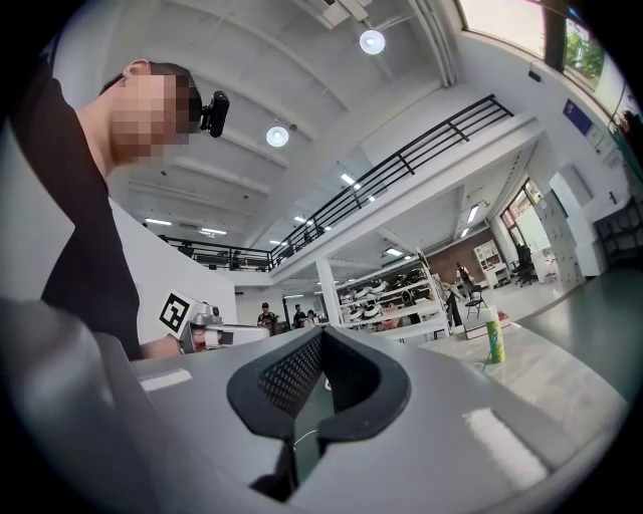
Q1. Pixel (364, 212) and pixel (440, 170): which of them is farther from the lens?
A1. pixel (364, 212)

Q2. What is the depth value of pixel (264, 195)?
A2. roughly 6.09 metres

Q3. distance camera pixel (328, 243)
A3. roughly 3.55 metres

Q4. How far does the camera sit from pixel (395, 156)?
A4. roughly 2.70 metres

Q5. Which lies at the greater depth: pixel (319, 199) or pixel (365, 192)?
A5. pixel (319, 199)

